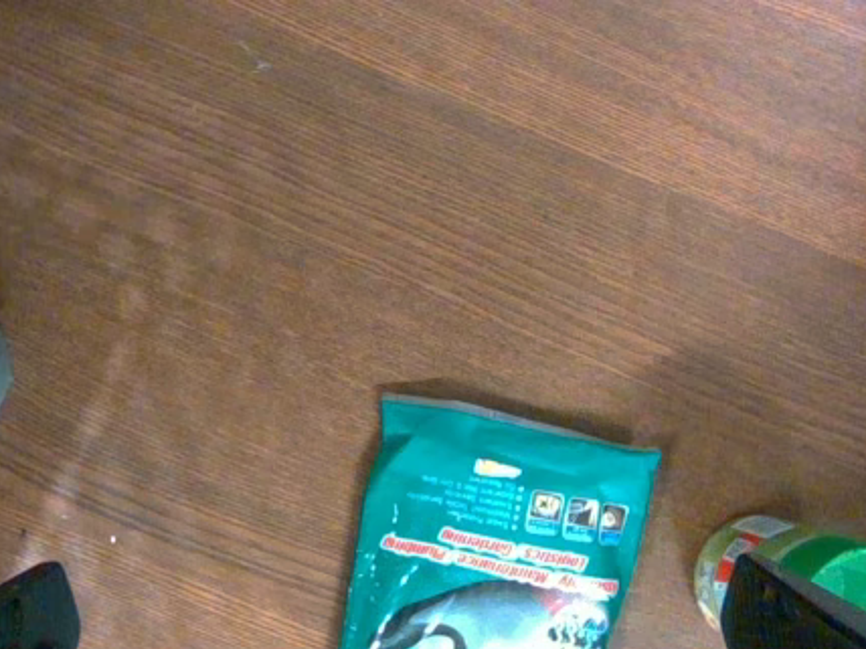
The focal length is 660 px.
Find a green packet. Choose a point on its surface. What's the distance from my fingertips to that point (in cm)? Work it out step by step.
Where the fingertips would meet: at (398, 597), depth ≈ 9.5 cm
Green packet: at (508, 498), depth ≈ 31.4 cm
Forward = object depth - fingertip depth = 31.4 - 9.5 = 21.9 cm
Right of the fingertips ≈ 5.0 cm
Down from the fingertips ≈ 3.0 cm
Distance = √(forward² + right² + down²) = √(21.9² + 5.0² + 3.0²) = 22.7 cm
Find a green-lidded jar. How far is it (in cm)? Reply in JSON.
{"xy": [858, 569], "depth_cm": 25.9}
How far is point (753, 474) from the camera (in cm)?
34.7
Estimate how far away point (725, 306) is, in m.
0.35
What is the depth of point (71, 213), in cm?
34.0
